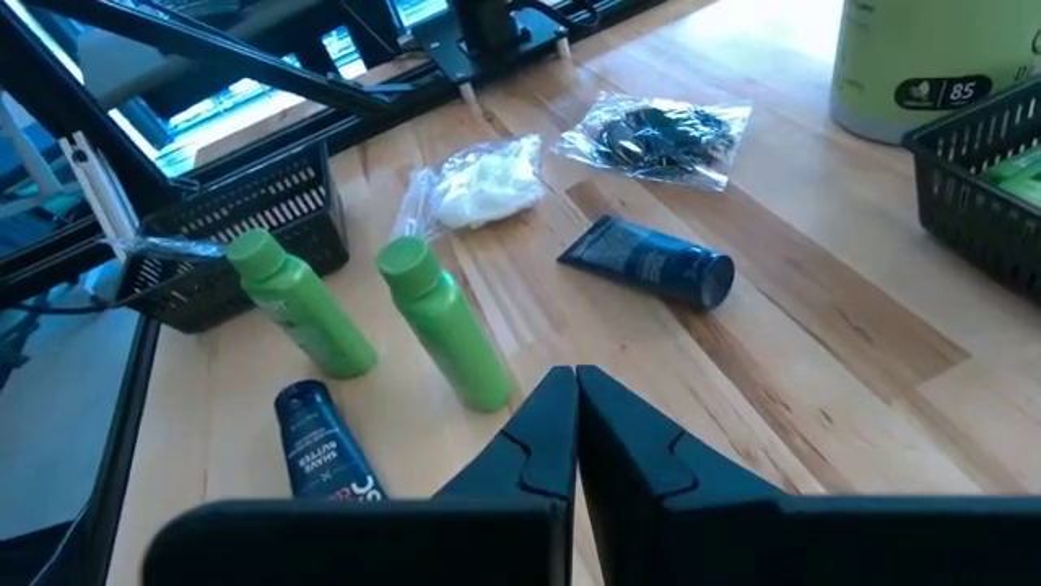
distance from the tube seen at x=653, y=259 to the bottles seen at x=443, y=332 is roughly 12 centimetres
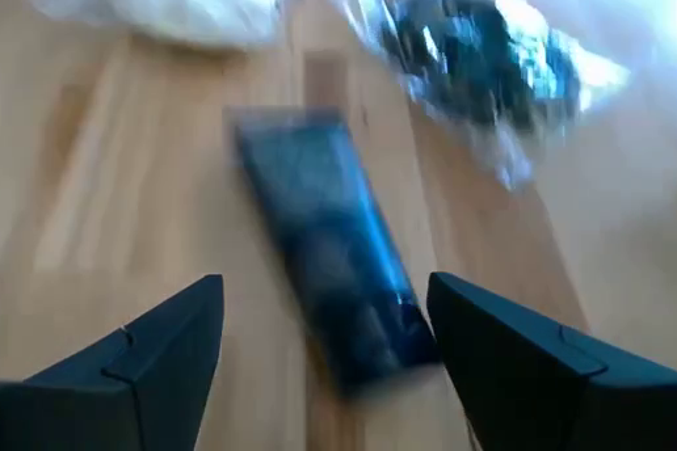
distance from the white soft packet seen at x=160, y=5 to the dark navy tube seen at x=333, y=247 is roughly 13 centimetres
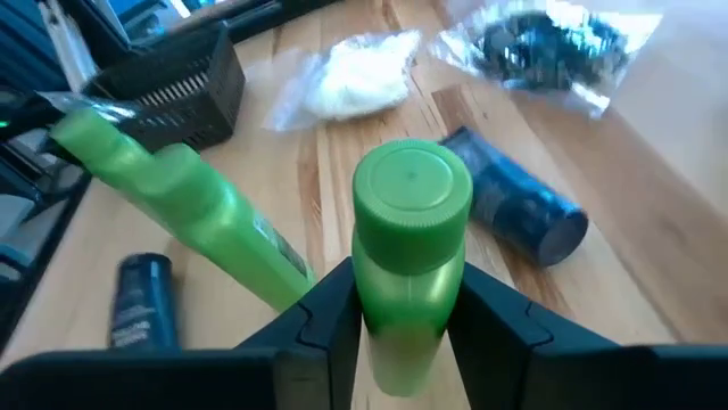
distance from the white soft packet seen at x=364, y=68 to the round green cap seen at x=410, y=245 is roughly 22 centimetres
